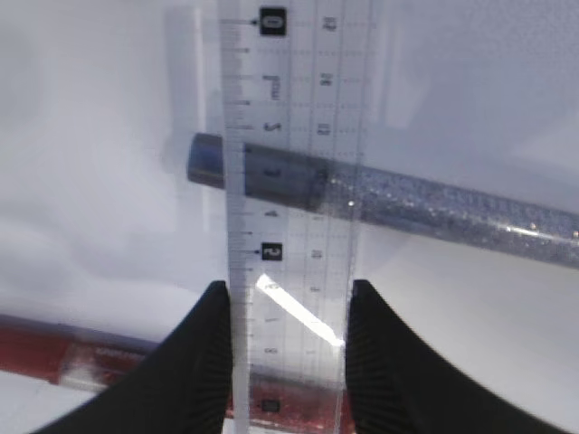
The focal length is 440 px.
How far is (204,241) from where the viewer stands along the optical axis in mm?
130

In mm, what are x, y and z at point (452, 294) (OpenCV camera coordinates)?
(50, 29, 137)

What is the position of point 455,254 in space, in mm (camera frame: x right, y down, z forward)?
(48, 16, 131)

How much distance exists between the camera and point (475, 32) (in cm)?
10.3

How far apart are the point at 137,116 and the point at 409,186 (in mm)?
72

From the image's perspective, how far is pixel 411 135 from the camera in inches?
4.49

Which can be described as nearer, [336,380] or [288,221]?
[288,221]

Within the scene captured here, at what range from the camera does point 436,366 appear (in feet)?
0.253

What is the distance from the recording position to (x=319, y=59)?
0.085m

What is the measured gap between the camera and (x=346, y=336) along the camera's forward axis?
111mm

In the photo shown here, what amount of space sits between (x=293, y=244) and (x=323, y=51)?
42mm

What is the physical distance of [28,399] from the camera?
0.162m

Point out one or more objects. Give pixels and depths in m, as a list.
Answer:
- ruler (301, 108): 0.088 m

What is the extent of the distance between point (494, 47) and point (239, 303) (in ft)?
0.280

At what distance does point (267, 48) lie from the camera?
3.30 inches

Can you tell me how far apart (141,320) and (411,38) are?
0.115 metres
